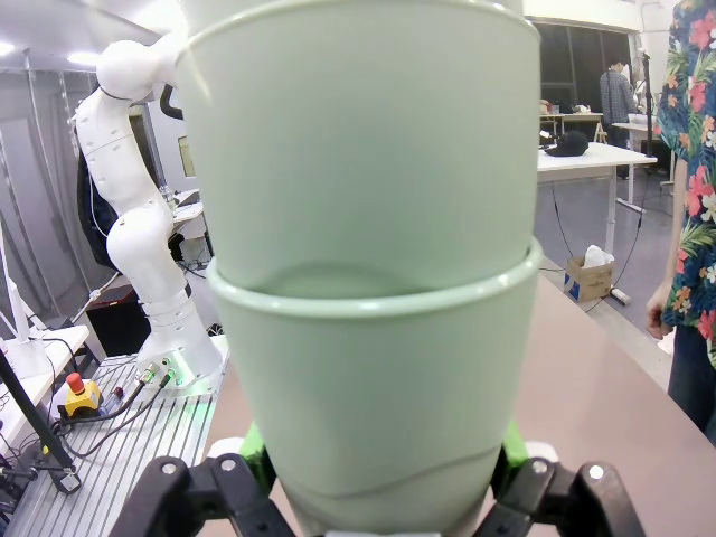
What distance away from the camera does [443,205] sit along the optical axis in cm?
6.2

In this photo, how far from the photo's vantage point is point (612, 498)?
0.075 meters

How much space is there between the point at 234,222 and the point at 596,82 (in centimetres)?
711.1

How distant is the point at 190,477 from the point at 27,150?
173.86 inches

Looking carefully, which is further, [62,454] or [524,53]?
[62,454]

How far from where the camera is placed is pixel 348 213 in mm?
62

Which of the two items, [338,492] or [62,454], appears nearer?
[338,492]

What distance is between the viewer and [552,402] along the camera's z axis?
1.480 ft

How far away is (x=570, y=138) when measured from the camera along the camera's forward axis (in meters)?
1.724

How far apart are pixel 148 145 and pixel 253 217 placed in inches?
182.80

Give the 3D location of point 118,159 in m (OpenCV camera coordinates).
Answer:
(-0.460, -0.236, 0.649)

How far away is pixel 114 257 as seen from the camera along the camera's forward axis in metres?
0.655

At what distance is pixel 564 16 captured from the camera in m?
4.431

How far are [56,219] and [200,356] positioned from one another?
3.812 meters

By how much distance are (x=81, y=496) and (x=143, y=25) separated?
4348 mm

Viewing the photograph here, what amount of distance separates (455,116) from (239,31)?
1.46 inches

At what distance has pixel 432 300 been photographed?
66mm

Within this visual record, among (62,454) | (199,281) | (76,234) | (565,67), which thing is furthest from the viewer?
(565,67)

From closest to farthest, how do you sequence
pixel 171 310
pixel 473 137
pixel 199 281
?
pixel 473 137 → pixel 171 310 → pixel 199 281

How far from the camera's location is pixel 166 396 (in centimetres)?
79.7

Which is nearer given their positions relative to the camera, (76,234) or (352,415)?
(352,415)

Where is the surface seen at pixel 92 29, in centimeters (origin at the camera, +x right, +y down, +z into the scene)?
(-257.6, -244.8, 271.6)

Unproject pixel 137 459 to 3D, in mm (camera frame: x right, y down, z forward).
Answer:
(-426, 339, 640)
